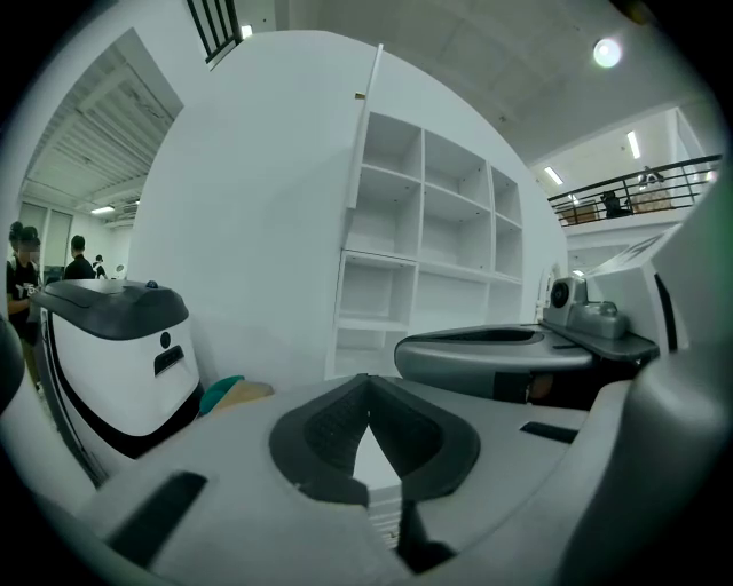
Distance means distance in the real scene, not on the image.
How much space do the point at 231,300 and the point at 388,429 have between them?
85.7 cm

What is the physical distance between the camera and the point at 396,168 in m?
0.790

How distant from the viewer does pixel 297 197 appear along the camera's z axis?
708mm

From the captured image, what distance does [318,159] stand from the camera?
71.5 centimetres

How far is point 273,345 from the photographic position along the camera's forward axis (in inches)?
28.18

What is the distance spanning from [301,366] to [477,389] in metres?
0.831

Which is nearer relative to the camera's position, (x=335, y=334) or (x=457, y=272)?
(x=335, y=334)

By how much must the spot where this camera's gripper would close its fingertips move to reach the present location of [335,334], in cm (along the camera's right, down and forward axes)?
(-11.5, 9.2, 45.0)

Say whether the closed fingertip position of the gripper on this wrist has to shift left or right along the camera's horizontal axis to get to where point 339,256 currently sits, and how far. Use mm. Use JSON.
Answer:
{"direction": "left", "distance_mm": 96}

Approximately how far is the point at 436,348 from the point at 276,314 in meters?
0.776

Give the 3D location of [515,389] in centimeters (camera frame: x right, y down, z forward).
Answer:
(6.0, 4.0, 5.1)

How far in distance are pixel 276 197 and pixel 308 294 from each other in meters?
0.478

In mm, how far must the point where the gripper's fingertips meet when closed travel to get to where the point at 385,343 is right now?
723

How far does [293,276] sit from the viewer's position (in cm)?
72.7

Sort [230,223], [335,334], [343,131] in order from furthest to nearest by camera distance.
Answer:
[343,131], [230,223], [335,334]

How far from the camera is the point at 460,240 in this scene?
87.4 centimetres

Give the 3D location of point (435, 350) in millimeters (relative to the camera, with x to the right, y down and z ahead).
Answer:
(33, 29, 79)

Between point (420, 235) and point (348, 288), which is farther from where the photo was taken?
point (348, 288)

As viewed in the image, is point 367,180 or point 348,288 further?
point 348,288

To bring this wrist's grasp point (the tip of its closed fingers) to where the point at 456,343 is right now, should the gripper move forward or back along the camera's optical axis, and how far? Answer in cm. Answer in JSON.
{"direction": "back", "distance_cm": 3.2}

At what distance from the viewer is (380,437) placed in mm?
90

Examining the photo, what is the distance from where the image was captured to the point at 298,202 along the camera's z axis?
27.96 inches

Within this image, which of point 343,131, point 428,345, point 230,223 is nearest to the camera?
point 428,345

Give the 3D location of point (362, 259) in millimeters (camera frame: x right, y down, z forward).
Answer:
(-16, -111, 590)

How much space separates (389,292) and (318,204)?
1.742ft

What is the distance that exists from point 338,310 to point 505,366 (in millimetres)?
519

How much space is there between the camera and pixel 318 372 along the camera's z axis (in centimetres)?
76.5
